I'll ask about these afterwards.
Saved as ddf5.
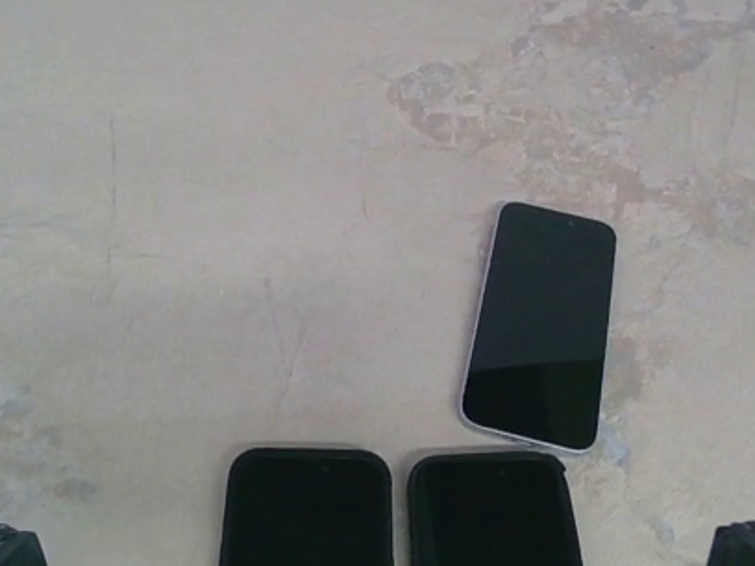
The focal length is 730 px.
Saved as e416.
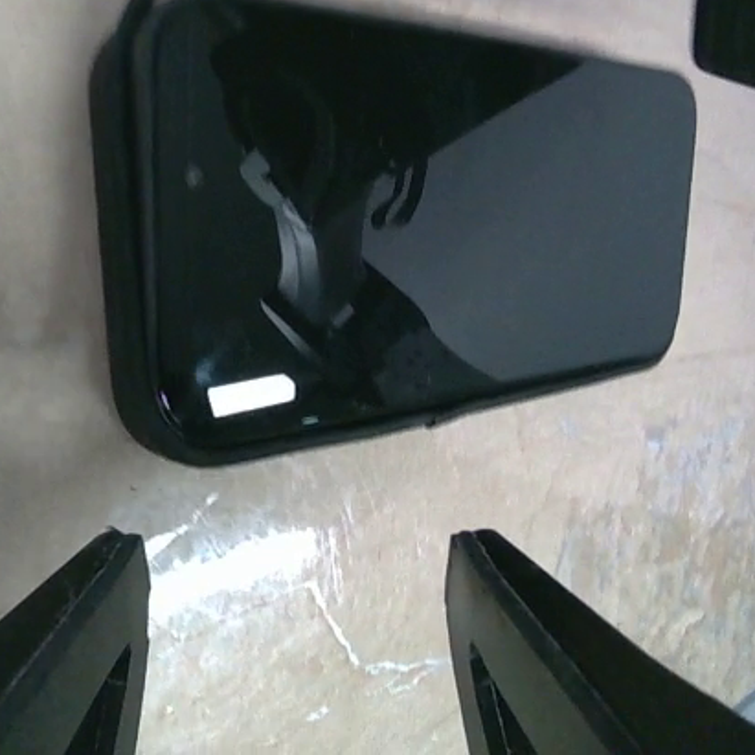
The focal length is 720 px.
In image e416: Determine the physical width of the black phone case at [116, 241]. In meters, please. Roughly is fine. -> The black phone case at [116, 241] is roughly 0.08 metres across.
